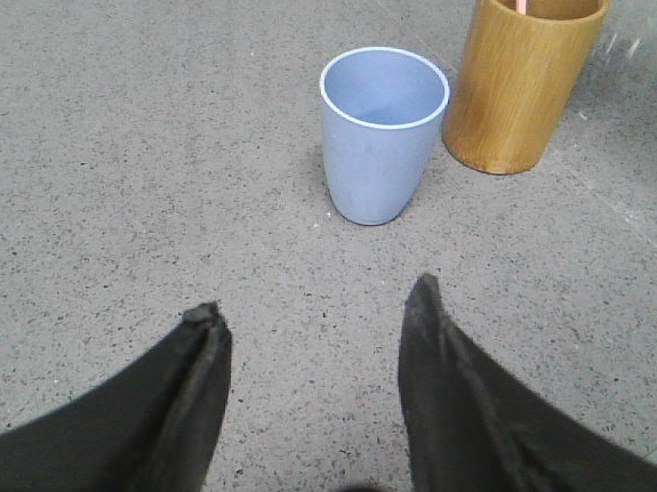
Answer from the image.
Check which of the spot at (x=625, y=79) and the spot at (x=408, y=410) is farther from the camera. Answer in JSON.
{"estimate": "spot at (x=625, y=79)"}
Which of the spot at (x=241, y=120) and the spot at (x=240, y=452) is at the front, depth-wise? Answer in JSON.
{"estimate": "spot at (x=240, y=452)"}
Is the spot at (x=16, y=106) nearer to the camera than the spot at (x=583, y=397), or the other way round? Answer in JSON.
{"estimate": "spot at (x=583, y=397)"}
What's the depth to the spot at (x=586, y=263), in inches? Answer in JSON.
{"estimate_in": 15.3}
